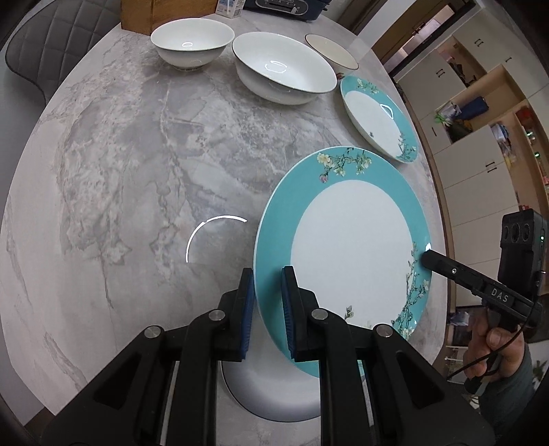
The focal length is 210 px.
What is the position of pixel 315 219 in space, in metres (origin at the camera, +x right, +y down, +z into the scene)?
(0.032, -0.002, 0.145)

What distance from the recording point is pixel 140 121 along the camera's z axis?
0.678 feet

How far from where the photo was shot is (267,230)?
4.85 inches

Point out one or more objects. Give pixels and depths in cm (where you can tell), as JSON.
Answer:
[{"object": "white dish", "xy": [274, 394], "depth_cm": 17.9}, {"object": "large white bowl", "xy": [284, 67], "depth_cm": 29.6}, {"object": "dark-rimmed bowl", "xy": [331, 51], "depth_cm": 30.8}, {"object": "marble table", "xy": [137, 171], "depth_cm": 19.4}, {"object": "small white bowl", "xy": [192, 43]}]

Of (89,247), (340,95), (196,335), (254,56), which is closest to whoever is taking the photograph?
(196,335)

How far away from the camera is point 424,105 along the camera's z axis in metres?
1.850

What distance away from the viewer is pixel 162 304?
0.173m

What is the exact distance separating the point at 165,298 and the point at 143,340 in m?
0.135

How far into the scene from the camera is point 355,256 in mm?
151

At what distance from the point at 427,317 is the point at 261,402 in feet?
1.074

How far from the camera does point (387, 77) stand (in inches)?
18.97

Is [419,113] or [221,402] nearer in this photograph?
[221,402]

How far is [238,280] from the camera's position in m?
0.204

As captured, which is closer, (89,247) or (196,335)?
(196,335)

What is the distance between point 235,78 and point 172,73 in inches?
3.86

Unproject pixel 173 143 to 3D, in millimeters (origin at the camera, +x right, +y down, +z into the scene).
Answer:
(-108, -88, 215)

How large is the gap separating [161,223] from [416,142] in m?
0.474

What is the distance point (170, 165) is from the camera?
8.20 inches
